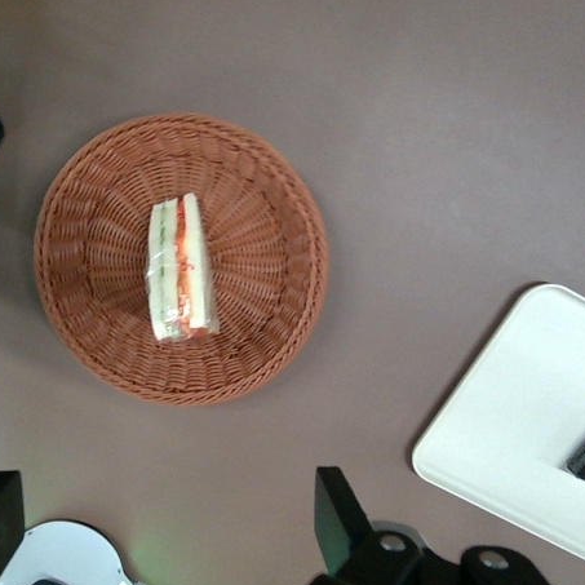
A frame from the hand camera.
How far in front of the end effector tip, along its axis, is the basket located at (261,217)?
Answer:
14.6 inches ahead.
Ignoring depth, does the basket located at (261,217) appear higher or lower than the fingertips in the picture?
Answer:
The basket located at (261,217) is higher in the picture.
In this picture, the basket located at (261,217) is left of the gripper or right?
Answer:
My answer: right.
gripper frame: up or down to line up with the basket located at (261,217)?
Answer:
Move the gripper up.
